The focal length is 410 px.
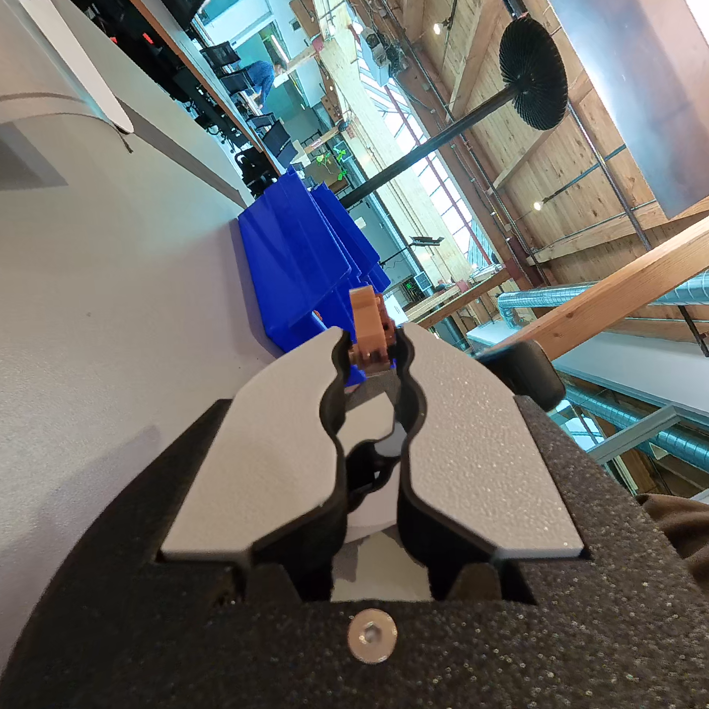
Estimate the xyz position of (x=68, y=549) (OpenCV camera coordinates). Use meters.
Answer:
(-0.081, 0.056, 0.120)

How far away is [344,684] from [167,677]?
0.066ft

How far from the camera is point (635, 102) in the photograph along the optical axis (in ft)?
6.575

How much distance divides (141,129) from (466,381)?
44.5cm

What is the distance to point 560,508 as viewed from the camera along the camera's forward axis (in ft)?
0.219

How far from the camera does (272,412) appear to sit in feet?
0.301

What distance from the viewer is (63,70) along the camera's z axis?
0.507 ft

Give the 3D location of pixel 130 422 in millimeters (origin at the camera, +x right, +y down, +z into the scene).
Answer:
(-90, 28, 169)

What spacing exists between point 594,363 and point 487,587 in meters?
4.693

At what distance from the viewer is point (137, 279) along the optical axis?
239mm

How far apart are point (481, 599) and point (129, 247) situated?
0.268m

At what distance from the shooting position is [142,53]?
2121 millimetres

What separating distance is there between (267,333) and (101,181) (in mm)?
169

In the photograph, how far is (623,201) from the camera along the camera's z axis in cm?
328.0

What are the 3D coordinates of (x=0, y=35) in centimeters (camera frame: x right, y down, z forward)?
(-10.2, -9.3, 12.6)

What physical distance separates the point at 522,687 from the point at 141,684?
0.043m

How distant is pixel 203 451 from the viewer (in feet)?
0.270

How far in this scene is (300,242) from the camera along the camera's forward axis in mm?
439
